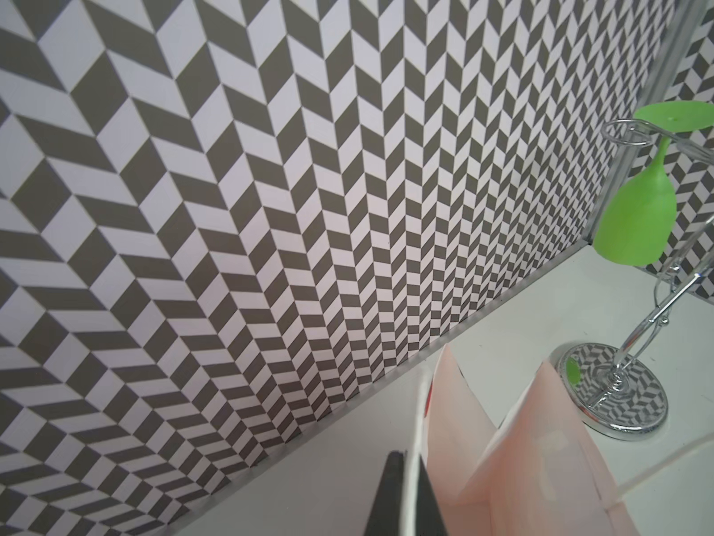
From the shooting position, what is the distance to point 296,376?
1.223ft

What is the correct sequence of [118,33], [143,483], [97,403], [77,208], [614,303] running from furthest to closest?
[614,303], [143,483], [97,403], [77,208], [118,33]

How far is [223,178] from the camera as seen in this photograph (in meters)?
0.232

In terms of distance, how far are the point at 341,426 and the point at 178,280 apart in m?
0.288

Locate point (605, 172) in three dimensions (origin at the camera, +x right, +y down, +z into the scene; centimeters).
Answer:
(53.4, -19.3, 60.0)

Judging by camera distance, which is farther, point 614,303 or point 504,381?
point 614,303

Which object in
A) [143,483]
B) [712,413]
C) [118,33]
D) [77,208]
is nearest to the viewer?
[118,33]

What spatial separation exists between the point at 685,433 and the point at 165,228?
0.639m

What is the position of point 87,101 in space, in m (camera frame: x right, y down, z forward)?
(-0.140, -0.081, 0.183)

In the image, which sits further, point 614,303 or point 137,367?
point 614,303

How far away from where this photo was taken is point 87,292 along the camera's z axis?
0.726ft

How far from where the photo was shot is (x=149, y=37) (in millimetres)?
184

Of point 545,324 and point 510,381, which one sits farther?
point 545,324

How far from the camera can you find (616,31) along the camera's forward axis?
0.398m

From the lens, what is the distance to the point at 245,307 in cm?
29.1

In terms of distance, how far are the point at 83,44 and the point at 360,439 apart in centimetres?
42.1

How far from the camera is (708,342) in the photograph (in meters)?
0.440

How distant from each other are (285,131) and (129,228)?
0.122m

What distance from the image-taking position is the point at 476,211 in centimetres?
42.0

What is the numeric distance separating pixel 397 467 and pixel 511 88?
0.404 metres

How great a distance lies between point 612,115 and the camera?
1.660 ft

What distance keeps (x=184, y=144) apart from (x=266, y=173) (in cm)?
5.4

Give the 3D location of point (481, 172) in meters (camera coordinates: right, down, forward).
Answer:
(0.167, -0.116, 0.387)
